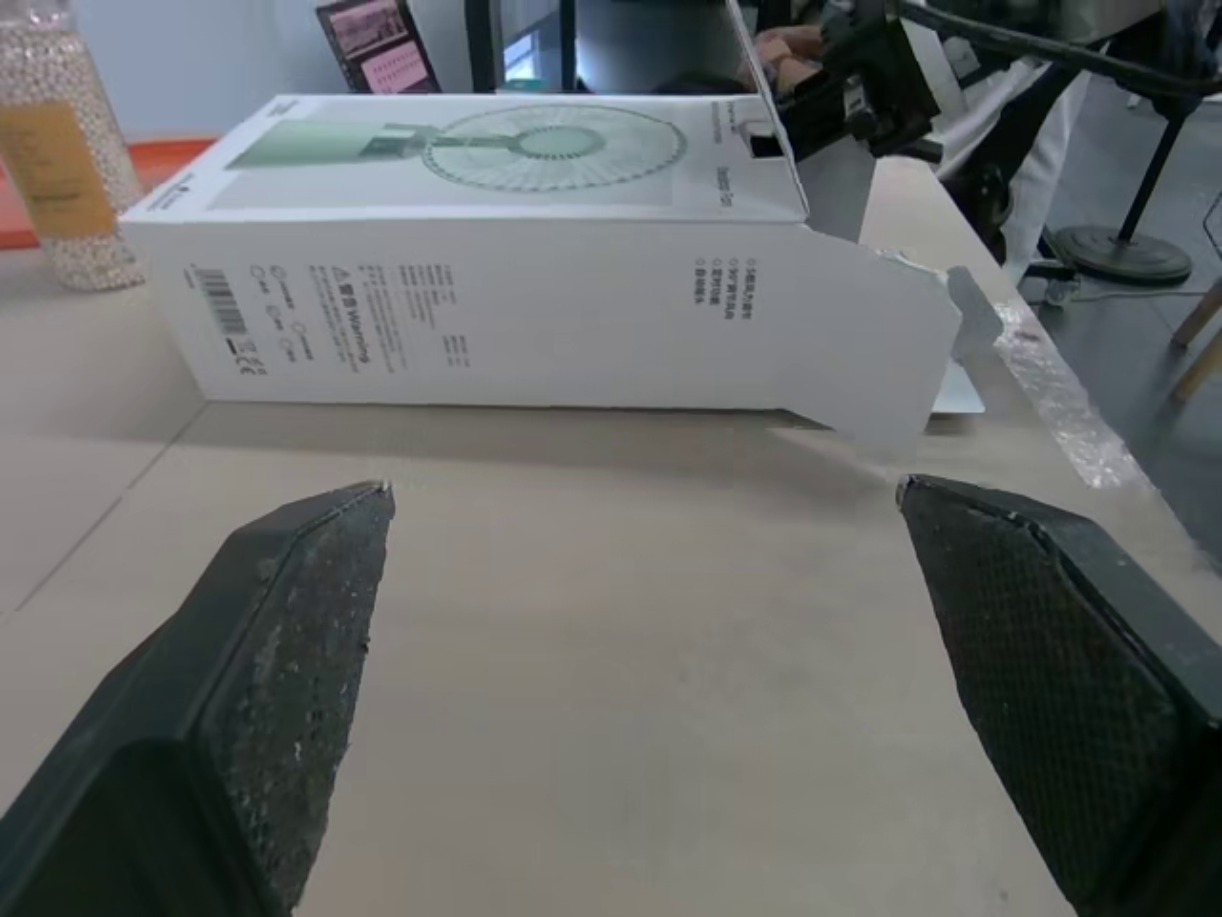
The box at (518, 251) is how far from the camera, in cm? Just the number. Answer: 26.2
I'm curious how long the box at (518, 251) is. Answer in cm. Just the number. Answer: 28.1
